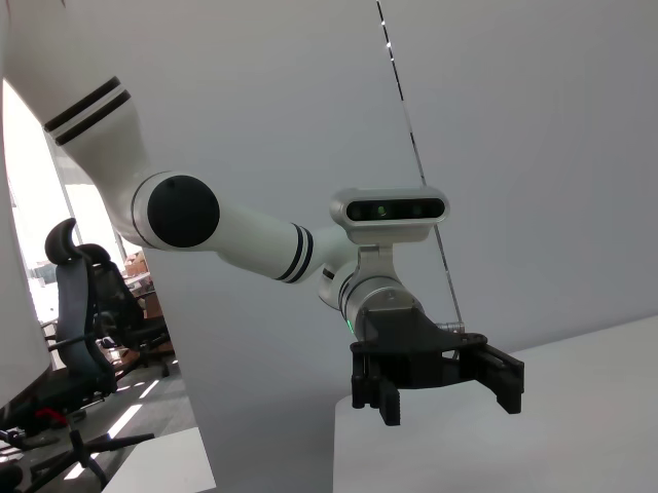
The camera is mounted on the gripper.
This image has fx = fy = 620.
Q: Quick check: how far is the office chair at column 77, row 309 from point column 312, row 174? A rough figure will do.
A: 86 in
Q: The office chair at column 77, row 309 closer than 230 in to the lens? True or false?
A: True
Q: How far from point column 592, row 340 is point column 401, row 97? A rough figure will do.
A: 17 in
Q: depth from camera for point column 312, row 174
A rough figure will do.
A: 34 in
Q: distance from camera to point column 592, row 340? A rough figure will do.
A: 33 in
